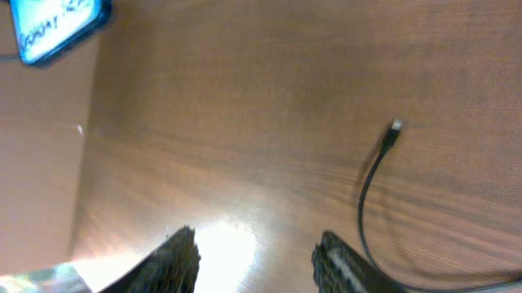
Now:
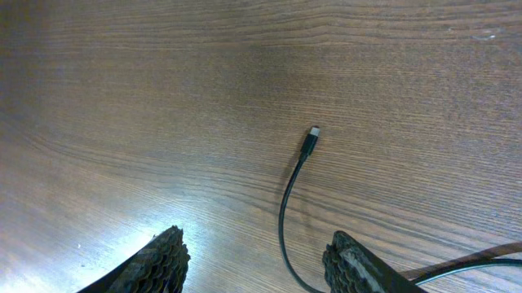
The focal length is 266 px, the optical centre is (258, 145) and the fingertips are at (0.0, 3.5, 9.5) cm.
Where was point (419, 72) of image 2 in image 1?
out of view
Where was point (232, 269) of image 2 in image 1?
[307, 257]
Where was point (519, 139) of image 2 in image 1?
out of view
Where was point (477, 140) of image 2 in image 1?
out of view
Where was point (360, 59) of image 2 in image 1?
[449, 53]
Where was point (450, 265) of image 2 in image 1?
out of view
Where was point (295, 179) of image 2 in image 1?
[374, 173]
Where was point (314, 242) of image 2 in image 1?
[394, 235]
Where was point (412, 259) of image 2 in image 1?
[512, 260]
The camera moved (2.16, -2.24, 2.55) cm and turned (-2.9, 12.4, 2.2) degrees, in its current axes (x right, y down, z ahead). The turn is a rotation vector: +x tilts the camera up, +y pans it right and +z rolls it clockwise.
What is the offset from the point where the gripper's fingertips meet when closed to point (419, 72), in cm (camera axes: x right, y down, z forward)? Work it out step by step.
Same point in image 1: out of view, so can't triangulate
Depth by eye ≈ 20.5 cm
Right of the camera ≈ 12.6 cm
Down from the camera ≈ -5.8 cm
Offset = (right, down, depth) - fingertips = (12.6, -5.8, 20.5) - (0.0, 3.5, 9.5) = (12.6, -9.3, 11.0) cm
If I closed now, would that point be between the fingertips? no
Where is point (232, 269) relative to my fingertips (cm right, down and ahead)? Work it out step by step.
Same point in image 1: (307, 257)
Lens distortion: small
Without the rotation = (307, 257) rotated by (2.9, -12.4, -2.2) degrees = (252, 239)
Parallax in y = 239 - 269 = -30 px
Pixels from centre = 239 - 145 = 94 px
Depth = (focal length * move down - pixels from centre * move ahead) / parallax = (266 * (-2.24) - 94 * 2.55) / (-30) = (-595.84 - 239.7) / (-30) = -835.54 / (-30) = 27.9 cm
Right of the camera ≈ -2.7 cm
Down from the camera ≈ 13.2 cm
Offset = (right, down, depth) - fingertips = (-2.7, 13.2, 27.9) - (0.0, 3.5, 9.5) = (-2.7, 9.7, 18.4) cm
If I closed now, would that point be between the fingertips? no
